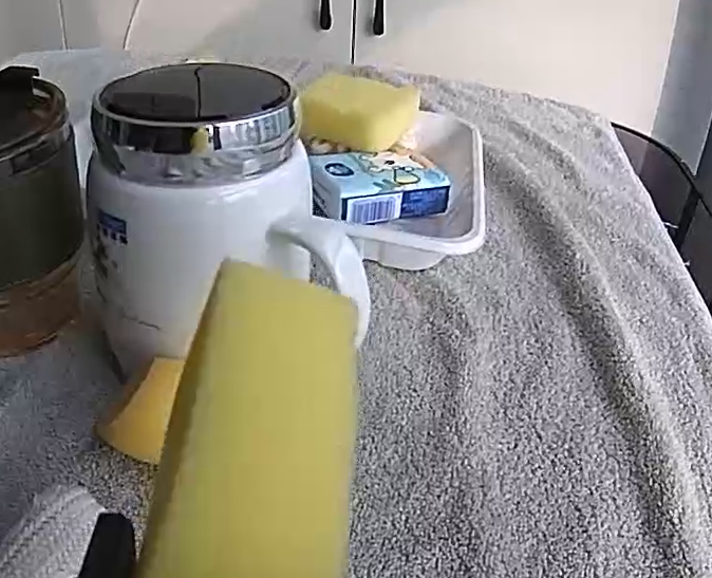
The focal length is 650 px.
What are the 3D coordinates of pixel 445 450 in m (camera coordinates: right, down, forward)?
(0.037, 0.063, 0.251)

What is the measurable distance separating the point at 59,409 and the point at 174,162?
11.9 centimetres

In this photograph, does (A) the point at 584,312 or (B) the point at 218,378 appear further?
(A) the point at 584,312

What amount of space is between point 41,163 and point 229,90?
8.0 cm

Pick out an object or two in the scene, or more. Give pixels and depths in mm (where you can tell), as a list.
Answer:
- tray (452, 227)
- sponge (356, 106): 404 mm
- small carton (383, 190): 371 mm

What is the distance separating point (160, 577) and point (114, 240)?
6.50 inches

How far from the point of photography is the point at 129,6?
733mm

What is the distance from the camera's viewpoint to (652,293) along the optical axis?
0.370 meters

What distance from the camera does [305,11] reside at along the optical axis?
721mm

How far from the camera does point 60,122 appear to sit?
0.236m

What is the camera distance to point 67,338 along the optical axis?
27.9 cm

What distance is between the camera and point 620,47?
69.0cm

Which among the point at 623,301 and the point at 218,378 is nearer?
the point at 218,378

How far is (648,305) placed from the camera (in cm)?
35.8

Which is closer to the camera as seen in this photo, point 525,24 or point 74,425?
point 74,425

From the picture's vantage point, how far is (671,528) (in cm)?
22.6

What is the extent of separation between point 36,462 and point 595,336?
270 mm

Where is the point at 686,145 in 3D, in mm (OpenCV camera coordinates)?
(428, -189, 737)
